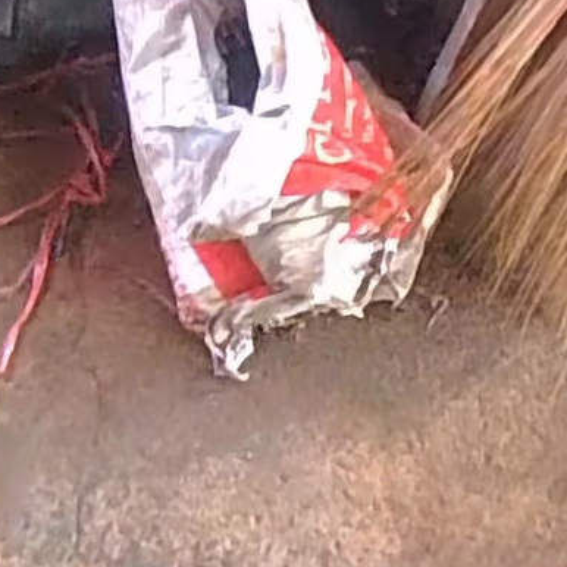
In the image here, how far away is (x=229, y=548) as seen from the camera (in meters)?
0.732

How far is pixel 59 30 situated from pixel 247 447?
0.513m

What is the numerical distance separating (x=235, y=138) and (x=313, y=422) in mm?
258

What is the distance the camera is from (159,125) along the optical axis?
799 millimetres

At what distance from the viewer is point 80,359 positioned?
0.825 metres

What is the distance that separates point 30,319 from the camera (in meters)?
0.852

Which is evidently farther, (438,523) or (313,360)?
(313,360)

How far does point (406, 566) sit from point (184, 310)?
287mm

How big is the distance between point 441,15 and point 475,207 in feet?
0.986

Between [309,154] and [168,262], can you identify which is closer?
[309,154]

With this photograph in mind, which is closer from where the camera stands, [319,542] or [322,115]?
[319,542]

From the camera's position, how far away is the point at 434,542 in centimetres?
74.6

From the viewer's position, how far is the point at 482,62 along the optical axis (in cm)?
87.0

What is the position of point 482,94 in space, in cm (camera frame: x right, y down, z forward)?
(20.1, -19.0, 87.6)

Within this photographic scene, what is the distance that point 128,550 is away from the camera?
726 mm

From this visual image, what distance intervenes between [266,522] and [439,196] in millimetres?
328

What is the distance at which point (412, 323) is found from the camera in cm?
87.2

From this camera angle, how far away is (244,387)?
81.4cm

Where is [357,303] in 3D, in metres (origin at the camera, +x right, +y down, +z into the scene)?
(0.065, 0.016, 0.790)

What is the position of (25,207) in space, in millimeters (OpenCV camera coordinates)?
(-270, -80, 919)

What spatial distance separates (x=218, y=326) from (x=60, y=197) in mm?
233
